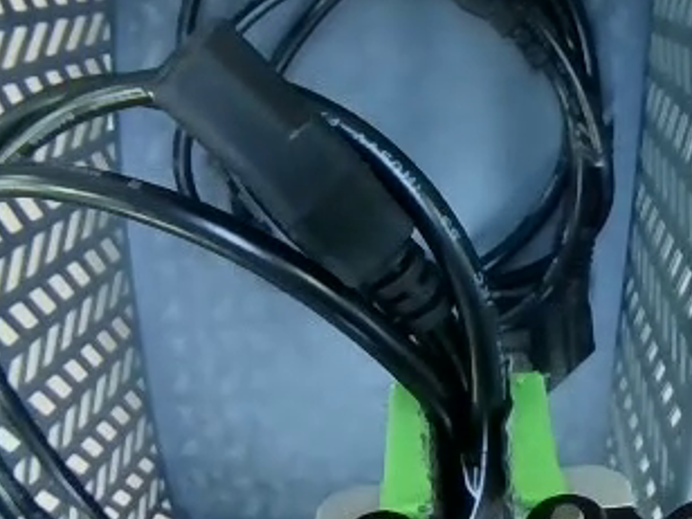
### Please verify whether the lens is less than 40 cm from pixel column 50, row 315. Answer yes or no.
yes

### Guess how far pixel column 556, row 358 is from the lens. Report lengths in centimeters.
approx. 29.5 cm

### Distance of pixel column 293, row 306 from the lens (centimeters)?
approx. 33.4 cm

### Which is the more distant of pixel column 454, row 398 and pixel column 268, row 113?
pixel column 454, row 398

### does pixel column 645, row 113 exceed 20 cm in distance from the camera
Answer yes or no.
yes

